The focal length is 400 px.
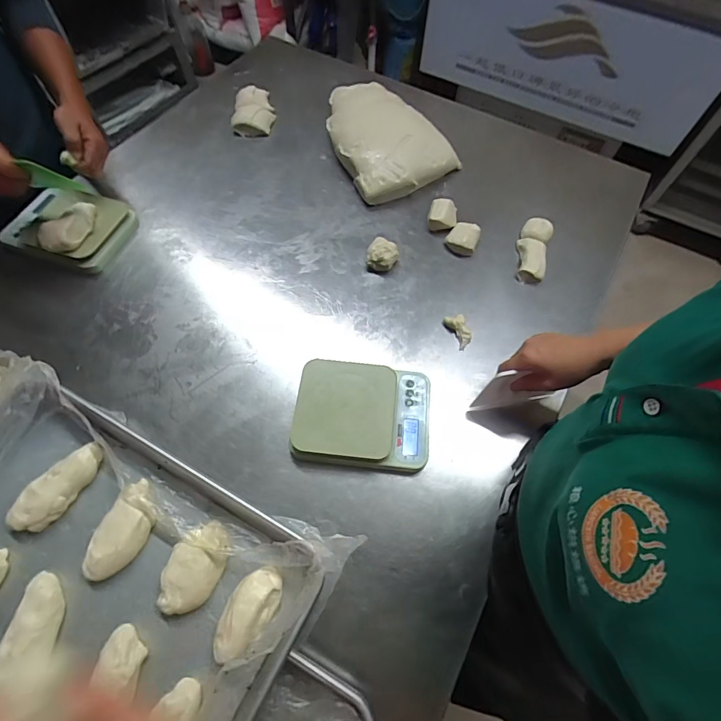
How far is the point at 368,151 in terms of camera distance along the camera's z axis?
767mm

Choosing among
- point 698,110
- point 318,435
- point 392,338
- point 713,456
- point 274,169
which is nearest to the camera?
point 713,456

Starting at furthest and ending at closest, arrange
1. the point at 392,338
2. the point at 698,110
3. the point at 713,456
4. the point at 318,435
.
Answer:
the point at 698,110 > the point at 392,338 > the point at 318,435 > the point at 713,456

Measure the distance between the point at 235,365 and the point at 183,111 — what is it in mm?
697

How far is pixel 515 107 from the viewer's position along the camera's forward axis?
171.3 centimetres

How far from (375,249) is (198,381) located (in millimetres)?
364

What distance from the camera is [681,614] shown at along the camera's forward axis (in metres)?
0.177

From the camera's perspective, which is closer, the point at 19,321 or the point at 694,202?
the point at 19,321

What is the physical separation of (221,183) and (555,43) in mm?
1428

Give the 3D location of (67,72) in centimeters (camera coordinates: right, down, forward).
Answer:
(-52.3, -51.4, 72.1)

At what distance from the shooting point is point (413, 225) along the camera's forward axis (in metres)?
0.767

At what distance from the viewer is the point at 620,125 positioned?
1611 millimetres

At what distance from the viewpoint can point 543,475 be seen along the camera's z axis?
344mm

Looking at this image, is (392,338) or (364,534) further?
(392,338)

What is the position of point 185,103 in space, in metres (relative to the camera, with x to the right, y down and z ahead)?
(-0.409, -0.600, 0.945)

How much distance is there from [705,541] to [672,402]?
0.253 feet

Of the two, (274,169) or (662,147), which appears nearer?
(274,169)

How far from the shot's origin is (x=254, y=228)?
76.8 centimetres

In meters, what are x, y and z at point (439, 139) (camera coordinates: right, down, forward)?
(0.159, -0.444, 0.812)

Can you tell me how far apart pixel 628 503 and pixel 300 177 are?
2.634 ft

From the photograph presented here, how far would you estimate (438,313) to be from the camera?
66.8 centimetres

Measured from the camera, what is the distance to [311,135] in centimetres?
86.6

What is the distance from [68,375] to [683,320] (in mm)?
753
